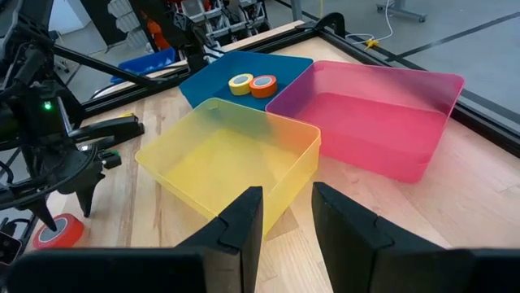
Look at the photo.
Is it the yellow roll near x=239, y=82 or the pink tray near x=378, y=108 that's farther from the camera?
The yellow roll
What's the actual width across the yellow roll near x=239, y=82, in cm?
Around 4.9 cm
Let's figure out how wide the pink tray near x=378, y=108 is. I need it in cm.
Around 25.4 cm
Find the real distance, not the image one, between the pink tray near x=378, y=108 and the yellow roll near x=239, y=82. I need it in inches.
Around 12.3 in
